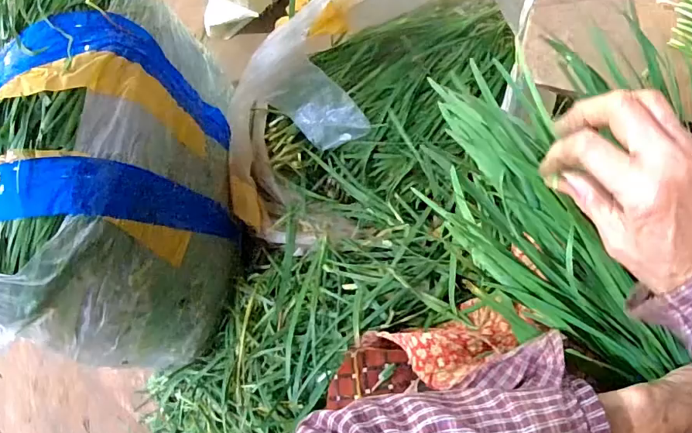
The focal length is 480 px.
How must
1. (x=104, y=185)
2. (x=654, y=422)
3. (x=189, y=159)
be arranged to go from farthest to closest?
(x=189, y=159)
(x=104, y=185)
(x=654, y=422)

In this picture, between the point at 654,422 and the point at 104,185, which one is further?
the point at 104,185

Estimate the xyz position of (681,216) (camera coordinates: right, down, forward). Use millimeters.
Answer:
(165, 1, 195)

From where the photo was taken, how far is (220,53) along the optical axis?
110.5 cm

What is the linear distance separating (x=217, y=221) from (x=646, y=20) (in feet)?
2.101

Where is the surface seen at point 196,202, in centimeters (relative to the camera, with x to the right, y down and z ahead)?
(-21.3, -1.8, 64.7)

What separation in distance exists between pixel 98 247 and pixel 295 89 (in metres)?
0.355

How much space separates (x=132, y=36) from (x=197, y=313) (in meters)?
0.398

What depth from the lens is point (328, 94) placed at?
0.668 meters

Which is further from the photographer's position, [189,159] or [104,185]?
[189,159]

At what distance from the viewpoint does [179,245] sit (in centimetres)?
60.5

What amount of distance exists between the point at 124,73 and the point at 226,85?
12.19 inches

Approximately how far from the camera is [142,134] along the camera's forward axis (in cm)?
51.1

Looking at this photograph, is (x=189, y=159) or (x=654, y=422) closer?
(x=654, y=422)

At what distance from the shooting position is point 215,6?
3.349 ft

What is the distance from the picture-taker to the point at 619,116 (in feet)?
0.696

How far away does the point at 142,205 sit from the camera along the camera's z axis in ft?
1.696

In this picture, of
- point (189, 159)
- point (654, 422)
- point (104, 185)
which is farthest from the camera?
point (189, 159)

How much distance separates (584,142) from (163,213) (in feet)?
1.601

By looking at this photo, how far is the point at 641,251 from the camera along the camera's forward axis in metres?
0.215

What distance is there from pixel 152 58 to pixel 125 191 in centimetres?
17.1

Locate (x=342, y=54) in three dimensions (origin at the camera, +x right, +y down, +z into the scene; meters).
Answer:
(-0.014, -0.270, 0.775)

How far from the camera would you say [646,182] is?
0.200 metres
